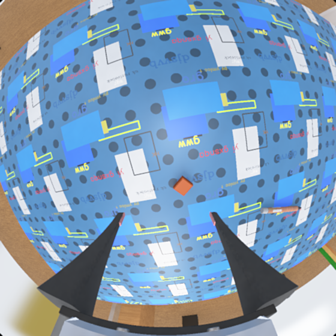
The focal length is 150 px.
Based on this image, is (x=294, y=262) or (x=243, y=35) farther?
(x=294, y=262)

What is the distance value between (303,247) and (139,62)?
624mm

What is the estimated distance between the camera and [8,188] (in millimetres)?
224

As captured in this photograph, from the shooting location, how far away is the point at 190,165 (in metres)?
0.20

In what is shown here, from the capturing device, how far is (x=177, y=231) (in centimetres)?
23.3

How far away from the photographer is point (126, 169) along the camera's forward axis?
0.664 ft

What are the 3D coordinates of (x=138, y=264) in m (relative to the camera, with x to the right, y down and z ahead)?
(-0.064, 0.208, 0.263)

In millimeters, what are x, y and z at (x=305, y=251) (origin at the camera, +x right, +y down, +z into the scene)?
(460, 281, 277)

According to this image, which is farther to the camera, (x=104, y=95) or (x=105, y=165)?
(x=105, y=165)

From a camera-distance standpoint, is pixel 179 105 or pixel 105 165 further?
pixel 105 165

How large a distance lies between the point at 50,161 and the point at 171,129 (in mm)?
216

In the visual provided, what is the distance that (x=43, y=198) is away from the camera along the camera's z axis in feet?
0.73

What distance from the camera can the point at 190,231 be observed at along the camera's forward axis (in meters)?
0.23

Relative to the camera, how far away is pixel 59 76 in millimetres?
159

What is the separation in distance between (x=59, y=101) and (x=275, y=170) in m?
0.37

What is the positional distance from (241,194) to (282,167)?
9.2cm

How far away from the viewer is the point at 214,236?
0.24 m
